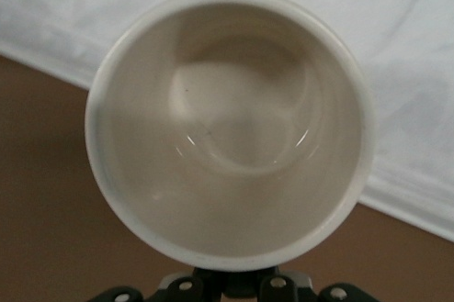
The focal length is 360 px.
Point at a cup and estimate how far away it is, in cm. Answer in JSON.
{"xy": [230, 114], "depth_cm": 20.6}
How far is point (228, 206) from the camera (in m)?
0.17
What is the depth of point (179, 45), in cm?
16.1
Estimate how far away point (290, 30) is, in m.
0.14
